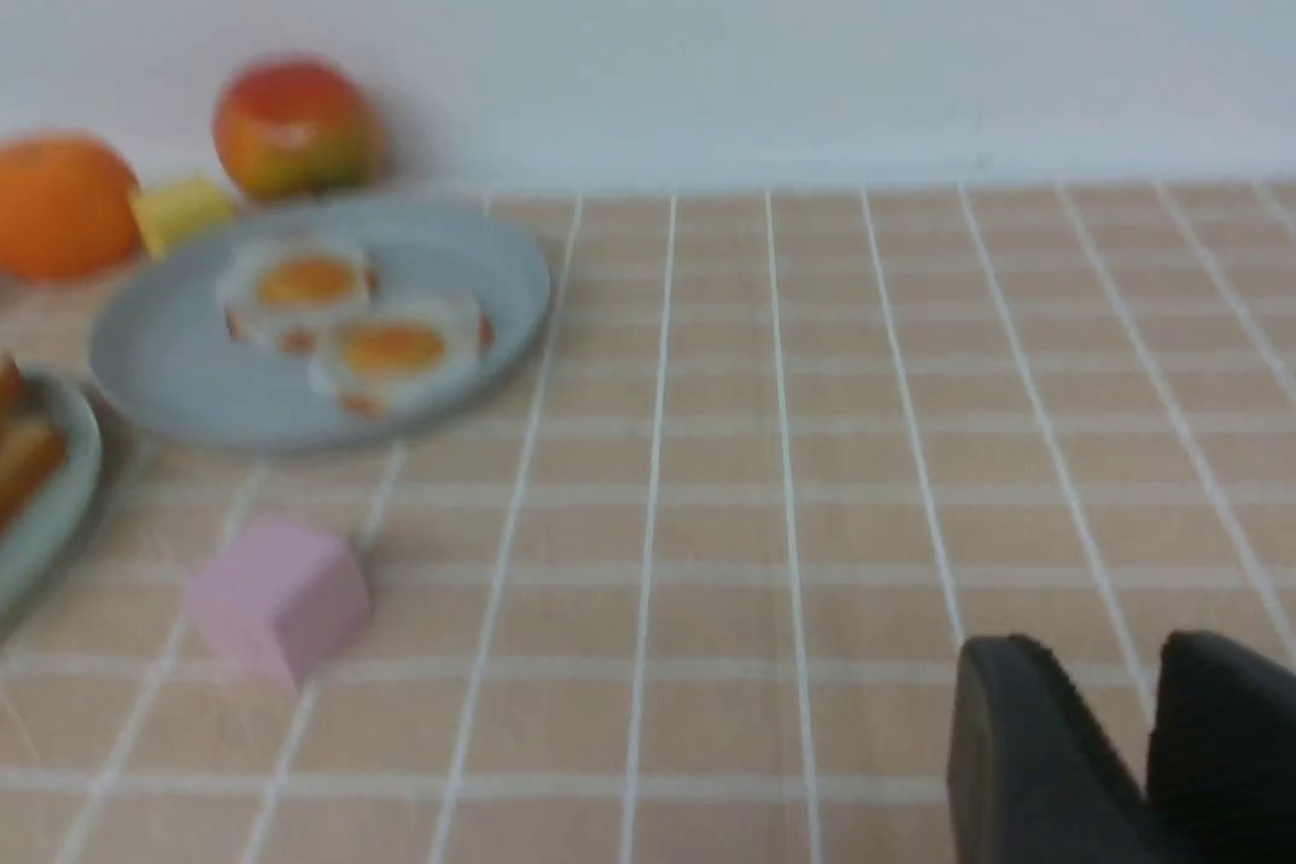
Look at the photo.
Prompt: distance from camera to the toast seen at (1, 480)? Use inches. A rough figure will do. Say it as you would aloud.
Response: fifteen inches

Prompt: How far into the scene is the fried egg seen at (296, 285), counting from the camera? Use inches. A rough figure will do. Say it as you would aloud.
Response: nineteen inches

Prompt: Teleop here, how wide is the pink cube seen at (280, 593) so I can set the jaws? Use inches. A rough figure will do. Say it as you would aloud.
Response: two inches

